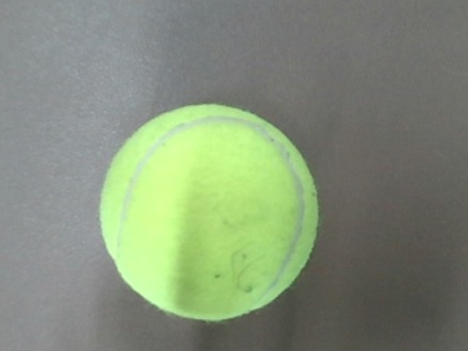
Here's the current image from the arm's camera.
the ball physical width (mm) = 64
